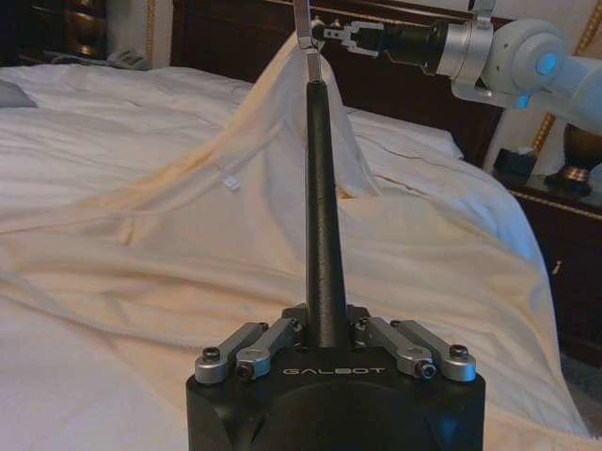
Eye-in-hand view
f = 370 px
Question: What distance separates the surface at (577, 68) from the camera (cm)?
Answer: 46.4

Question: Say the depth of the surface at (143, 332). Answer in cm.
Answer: 27.2

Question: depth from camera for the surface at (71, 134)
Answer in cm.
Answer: 71.2

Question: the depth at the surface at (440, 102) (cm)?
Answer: 183.7

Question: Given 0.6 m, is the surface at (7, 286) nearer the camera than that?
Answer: Yes.

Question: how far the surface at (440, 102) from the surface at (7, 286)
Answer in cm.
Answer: 191.6

